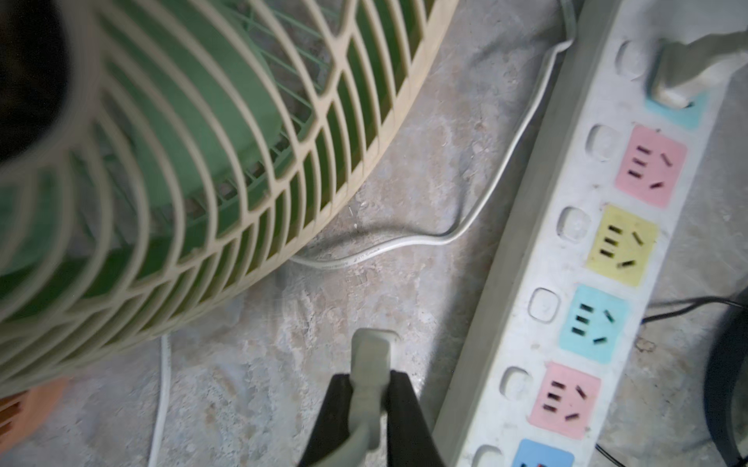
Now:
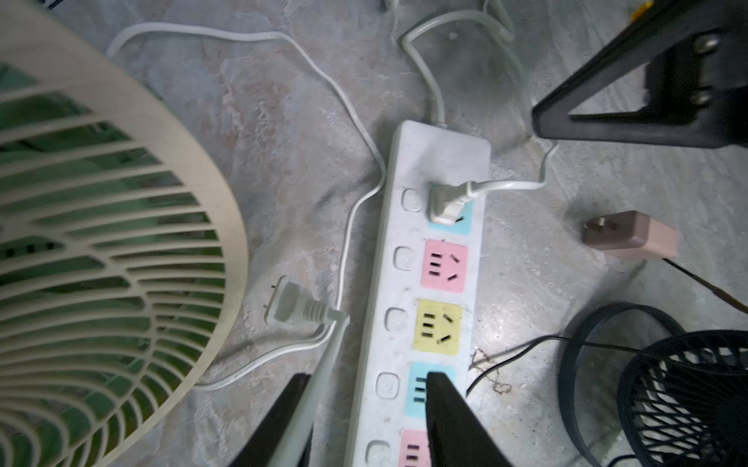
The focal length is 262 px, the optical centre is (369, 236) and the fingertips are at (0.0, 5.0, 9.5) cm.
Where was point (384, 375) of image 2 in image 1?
[542, 291]
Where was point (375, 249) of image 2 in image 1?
[533, 137]
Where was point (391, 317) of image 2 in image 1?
[571, 218]
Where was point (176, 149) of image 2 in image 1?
out of view
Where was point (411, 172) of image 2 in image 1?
[640, 17]
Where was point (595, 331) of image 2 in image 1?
out of view
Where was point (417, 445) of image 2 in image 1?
[563, 383]
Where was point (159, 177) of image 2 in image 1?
out of view
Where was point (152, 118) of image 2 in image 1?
out of view
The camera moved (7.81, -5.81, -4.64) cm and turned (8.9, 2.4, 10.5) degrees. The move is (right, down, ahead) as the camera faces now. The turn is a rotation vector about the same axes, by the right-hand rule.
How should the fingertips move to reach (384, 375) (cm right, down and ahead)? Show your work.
Same point in image 1: (542, 291)
Lens distortion: small
Without the rotation = (542, 291) rotated by (-8.9, -2.4, -10.5) degrees = (543, 300)
Shift in x = 543 - 384 = 159 px
Pixels from centre = 543 - 369 = 174 px
Depth = (focal length * move right - pixels from centre * move ahead) / shift = (262 * 7.81 - 174 * (-4.64)) / 159 = (2046.22 - (-807.36)) / 159 = 2853.58 / 159 = 17.9 cm
Right of the camera: about 1.0 cm
Down from the camera: about 8.9 cm
From the fingertips = (right, down, depth) - fingertips = (1.0, 8.9, 17.9) - (0.0, 5.0, 9.5) = (1.0, 3.9, 8.4) cm
If I closed now, would that point be between the fingertips? no
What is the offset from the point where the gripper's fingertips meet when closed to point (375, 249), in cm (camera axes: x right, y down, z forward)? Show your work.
Same point in image 1: (533, 137)
Lens distortion: small
Without the rotation = (533, 137) rotated by (-8.9, -2.4, -10.5) degrees = (495, 158)
Shift in x = 495 - 375 = 120 px
Pixels from centre = 495 - 369 = 126 px
Depth = (focal length * move right - pixels from centre * move ahead) / shift = (262 * 7.81 - 126 * (-4.64)) / 120 = (2046.22 - (-584.64)) / 120 = 2630.86 / 120 = 21.9 cm
Right of the camera = (x - centre x) * depth / focal length = (375 - 369) * 21.9 / 262 = 0.5 cm
Down from the camera = (y - centre y) * depth / focal length = (249 - 236) * 21.9 / 262 = 1.1 cm
From the fingertips = (right, down, depth) - fingertips = (0.5, 1.1, 21.9) - (0.0, 5.0, 9.5) = (0.5, -3.9, 12.4) cm
If I closed now, would that point be between the fingertips? no
